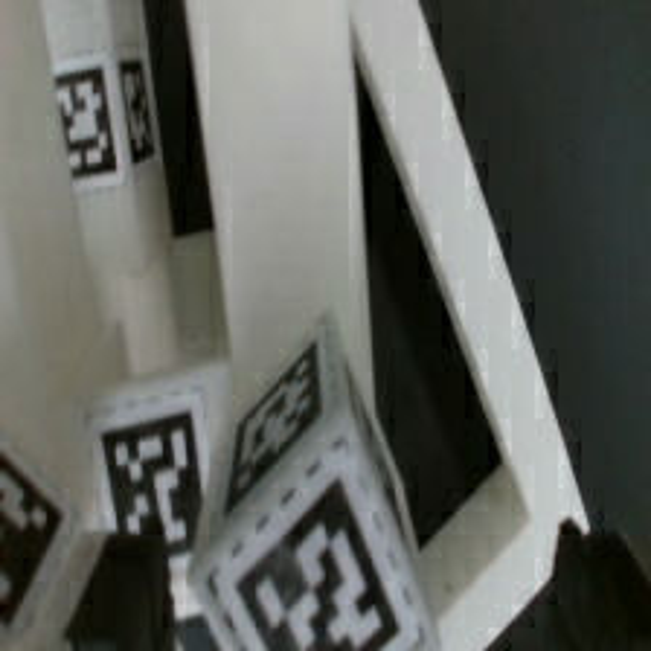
The point at (268, 318) is at a depth of 9.5 centimetres.
Comparing the point at (559, 512) with the point at (257, 254), the nearer to the camera is the point at (257, 254).
The z-distance from the camera to the point at (419, 62) is 15.8 centimetres.
The z-distance from the camera to the point at (33, 533) is 8.9 centimetres.
The range from the camera to the point at (338, 201) is 9.2 centimetres.
distance from the point at (338, 201) to the point at (257, 254) is roughly 1.8 centimetres
Looking through the camera, the point at (350, 585) is about 7.4 centimetres away.
